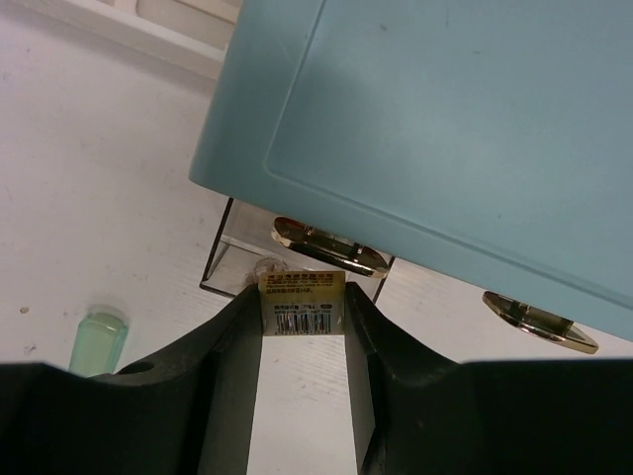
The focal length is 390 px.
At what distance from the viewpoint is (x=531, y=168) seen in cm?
9.0

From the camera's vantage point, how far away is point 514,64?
0.273ft

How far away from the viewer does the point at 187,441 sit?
0.063 meters

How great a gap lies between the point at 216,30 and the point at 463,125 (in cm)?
17.2

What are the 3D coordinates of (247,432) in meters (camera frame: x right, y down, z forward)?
(-0.021, 0.057, 0.114)

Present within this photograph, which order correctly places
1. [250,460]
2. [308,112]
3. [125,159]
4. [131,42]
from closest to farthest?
1. [308,112]
2. [131,42]
3. [125,159]
4. [250,460]

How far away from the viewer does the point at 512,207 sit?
0.303 feet

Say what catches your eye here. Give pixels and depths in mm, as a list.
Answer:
- blue box (445, 119): 85 mm

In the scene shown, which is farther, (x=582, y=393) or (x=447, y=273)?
(x=447, y=273)

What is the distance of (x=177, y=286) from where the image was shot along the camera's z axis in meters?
0.244

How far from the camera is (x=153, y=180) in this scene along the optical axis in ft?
0.740

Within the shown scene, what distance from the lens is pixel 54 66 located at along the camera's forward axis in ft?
0.677

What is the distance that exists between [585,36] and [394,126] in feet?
0.147

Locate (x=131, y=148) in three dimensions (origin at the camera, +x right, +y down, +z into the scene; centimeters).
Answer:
(-10.6, -5.2, 22.0)

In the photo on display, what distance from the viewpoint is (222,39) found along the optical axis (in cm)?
20.8

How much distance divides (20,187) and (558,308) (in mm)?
267

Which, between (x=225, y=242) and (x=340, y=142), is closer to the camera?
(x=340, y=142)

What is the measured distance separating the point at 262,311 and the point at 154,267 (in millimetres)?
129
